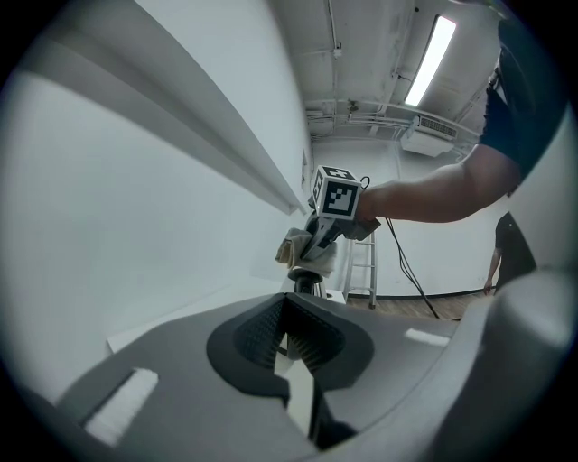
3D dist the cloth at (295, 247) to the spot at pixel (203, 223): 0.39m
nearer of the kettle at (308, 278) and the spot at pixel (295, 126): The kettle at (308, 278)
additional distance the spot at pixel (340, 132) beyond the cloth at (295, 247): 1.84m
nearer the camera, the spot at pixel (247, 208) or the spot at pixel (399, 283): The spot at pixel (247, 208)
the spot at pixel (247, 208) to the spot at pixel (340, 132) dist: 2.48m
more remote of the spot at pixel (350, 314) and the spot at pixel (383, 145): The spot at pixel (383, 145)
